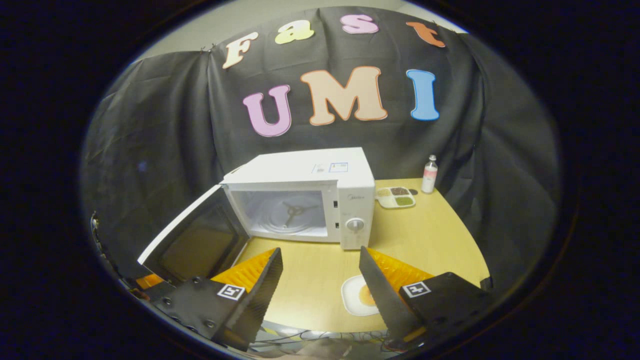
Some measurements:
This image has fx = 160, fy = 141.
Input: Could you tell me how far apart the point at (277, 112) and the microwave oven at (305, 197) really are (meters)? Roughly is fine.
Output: Approximately 0.49 m
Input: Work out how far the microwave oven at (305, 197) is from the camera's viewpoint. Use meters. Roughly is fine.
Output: Approximately 0.65 m
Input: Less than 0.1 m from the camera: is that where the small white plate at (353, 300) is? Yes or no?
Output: No
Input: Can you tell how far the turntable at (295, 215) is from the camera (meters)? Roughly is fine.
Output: Approximately 0.56 m
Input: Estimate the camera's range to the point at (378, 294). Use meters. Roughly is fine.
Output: Approximately 0.08 m
